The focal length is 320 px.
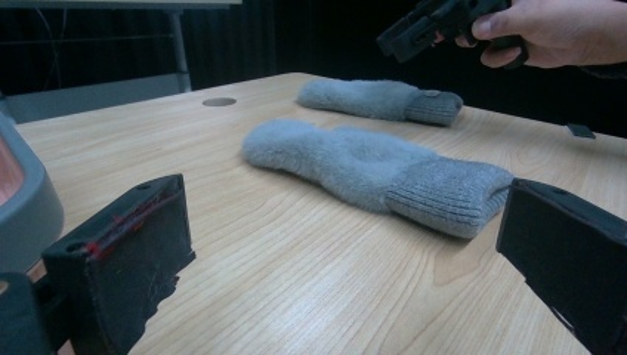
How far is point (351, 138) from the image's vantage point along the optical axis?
0.27m

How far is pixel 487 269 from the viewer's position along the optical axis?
0.18m

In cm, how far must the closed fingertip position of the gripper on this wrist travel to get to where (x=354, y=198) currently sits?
12.7

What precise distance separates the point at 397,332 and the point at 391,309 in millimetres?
12

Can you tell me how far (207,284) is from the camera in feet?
0.56

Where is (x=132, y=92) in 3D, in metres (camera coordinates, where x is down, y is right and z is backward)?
(-0.256, -0.544, -0.957)

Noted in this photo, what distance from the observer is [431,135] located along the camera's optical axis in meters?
0.38

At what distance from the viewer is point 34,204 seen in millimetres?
82

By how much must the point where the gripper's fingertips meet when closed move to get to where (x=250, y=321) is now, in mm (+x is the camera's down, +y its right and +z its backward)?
(61, -39, -38)

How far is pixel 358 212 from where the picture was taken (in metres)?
0.23

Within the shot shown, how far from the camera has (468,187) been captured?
0.636 feet

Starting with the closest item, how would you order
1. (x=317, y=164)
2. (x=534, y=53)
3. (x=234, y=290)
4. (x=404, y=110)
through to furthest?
(x=234, y=290) → (x=317, y=164) → (x=534, y=53) → (x=404, y=110)

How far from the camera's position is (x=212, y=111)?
43.9 cm

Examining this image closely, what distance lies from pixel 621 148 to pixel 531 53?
15.7 centimetres

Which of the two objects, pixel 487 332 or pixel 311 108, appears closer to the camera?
pixel 487 332

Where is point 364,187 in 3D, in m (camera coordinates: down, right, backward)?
(0.007, 0.037, -0.233)

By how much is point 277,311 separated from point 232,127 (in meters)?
0.27

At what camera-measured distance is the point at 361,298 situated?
0.17 m

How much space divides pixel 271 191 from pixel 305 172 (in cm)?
3.1

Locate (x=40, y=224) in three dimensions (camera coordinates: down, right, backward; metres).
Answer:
(0.012, -0.072, -0.084)

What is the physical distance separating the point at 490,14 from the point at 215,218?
298mm

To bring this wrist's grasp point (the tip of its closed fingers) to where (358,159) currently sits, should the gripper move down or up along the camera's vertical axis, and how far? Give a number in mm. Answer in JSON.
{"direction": "up", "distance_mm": 22}

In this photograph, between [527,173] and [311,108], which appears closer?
[527,173]

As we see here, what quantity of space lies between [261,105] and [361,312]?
371mm

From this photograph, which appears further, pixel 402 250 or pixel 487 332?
pixel 402 250

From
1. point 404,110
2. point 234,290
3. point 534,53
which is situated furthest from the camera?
point 404,110

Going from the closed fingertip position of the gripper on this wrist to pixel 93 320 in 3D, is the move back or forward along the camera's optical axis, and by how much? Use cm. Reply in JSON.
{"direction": "back", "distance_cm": 5.6}
